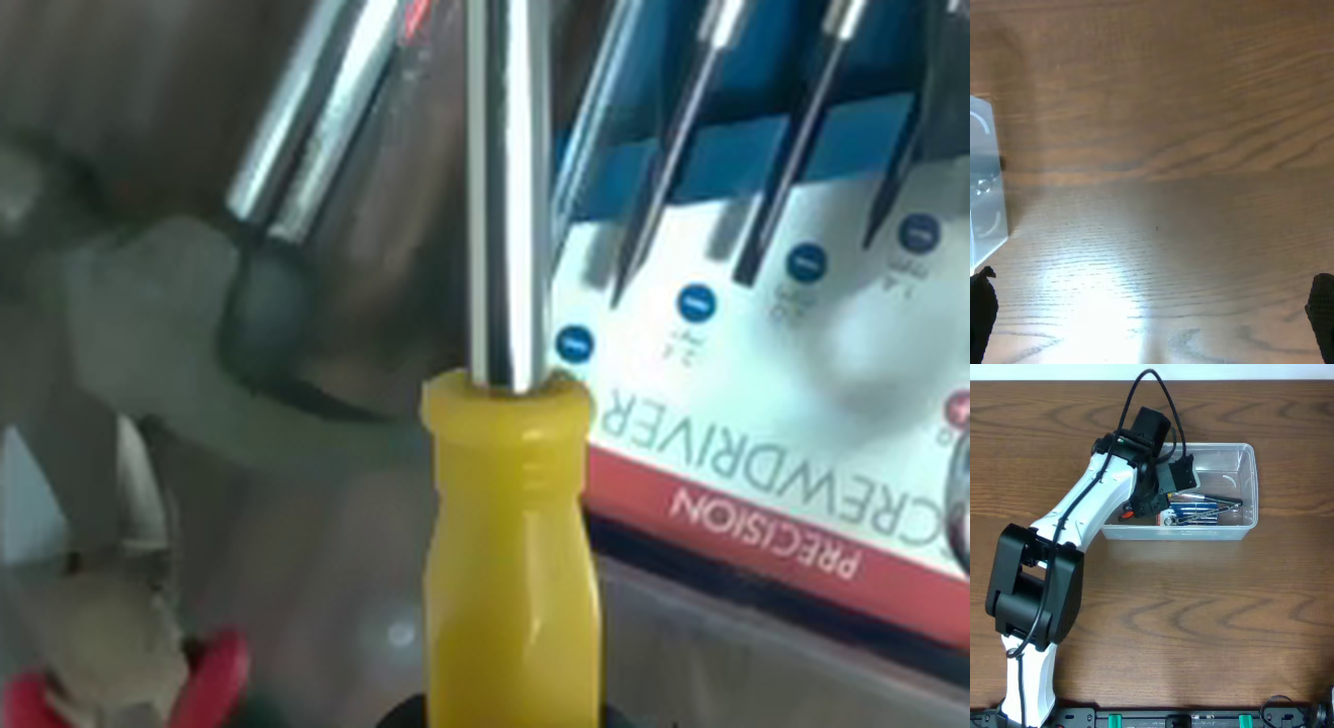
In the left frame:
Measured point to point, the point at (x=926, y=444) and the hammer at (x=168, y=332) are 8 cm apart.
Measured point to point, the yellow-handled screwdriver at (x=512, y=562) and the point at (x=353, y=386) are 8 cm apart.
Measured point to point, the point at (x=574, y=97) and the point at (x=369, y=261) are 3 cm apart.
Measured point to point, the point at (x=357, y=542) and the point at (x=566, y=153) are 5 cm apart.
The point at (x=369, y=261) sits 15 cm from the camera.
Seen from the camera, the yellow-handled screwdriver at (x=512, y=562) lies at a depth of 8 cm.
